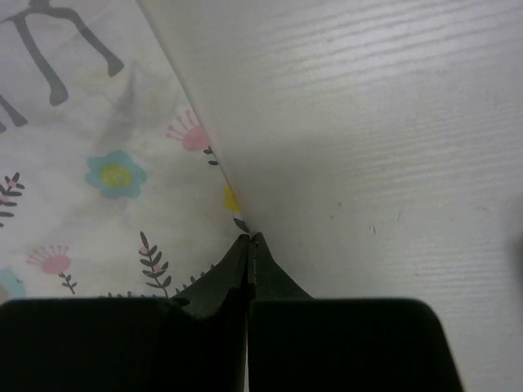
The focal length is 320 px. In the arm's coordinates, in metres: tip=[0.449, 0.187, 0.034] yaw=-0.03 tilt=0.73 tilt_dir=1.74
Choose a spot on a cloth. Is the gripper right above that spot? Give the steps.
Cloth: at (98, 163)
Going straight down, the gripper lands at: (251, 240)
Error right in the picture ~ -0.072 m
Error up in the picture ~ 0.036 m
Picture right, in the arm's axes = (cos(yaw), sin(yaw)) = (cos(-0.03), sin(-0.03)) = (1.000, -0.030)
Picture up, in the arm's axes = (-sin(yaw), cos(yaw)) = (0.030, 1.000)
Move = error right * picture right + error up * picture up = -0.072 * (1.000, -0.030) + 0.036 * (0.030, 1.000) = (-0.071, 0.038) m
Target = tip + move = (0.449, 0.187) + (-0.071, 0.038) = (0.378, 0.225) m
Distance to move = sqrt((-0.071)**2 + 0.038**2) = 0.081 m
Lined up (within 0.02 m)? 0.081 >= 0.02, so no
